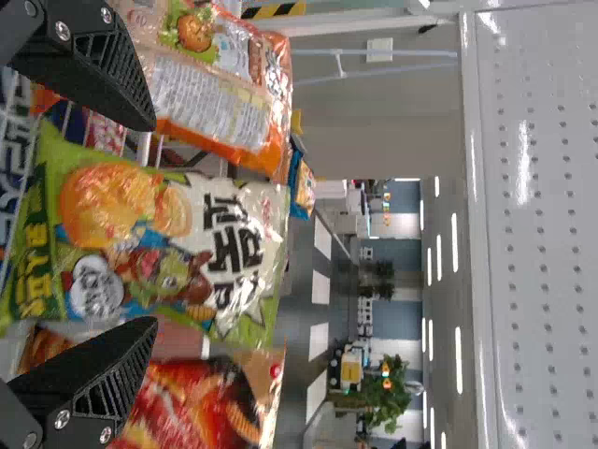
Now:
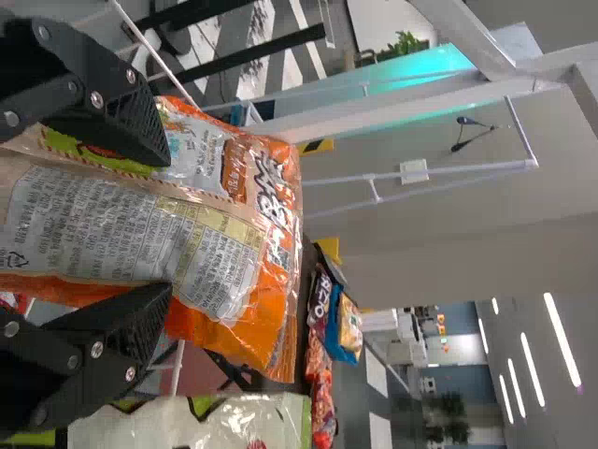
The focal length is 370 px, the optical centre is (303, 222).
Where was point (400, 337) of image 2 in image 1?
[348, 209]
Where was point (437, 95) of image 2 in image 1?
[381, 19]
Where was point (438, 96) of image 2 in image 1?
[381, 20]
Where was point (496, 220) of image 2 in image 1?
[443, 107]
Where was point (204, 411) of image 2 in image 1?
[239, 185]
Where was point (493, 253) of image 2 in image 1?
[436, 137]
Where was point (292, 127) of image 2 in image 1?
[288, 26]
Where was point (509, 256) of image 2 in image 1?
[449, 141]
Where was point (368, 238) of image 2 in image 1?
[330, 112]
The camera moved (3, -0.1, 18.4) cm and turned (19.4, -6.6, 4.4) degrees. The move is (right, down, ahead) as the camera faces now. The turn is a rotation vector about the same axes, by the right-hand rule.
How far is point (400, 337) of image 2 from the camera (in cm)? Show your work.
Match in image 1: (348, 209)
Lens distortion: small
With the camera's turn undone = (348, 209) rotated by (-19.4, 6.6, -4.4) degrees = (399, 334)
Parallax in y = 334 - 337 = -3 px, too small to triangulate
Estimated depth: about 630.4 cm
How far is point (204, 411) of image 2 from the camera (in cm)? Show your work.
Match in image 1: (239, 185)
Lens distortion: small
With the camera's turn undone = (239, 185) rotated by (-19.4, 6.6, -4.4) degrees = (284, 315)
Parallax in y = 315 - 411 = -96 px
Pixels from centre = 315 - 222 = 93 px
Depth = (focal length * move down - pixels from centre * move ahead) / parallax = (370 * (-0.1) - 93 * 18.4) / (-96) = (-37 - 1711.2) / (-96) = -1748.2 / (-96) = 18.2 cm
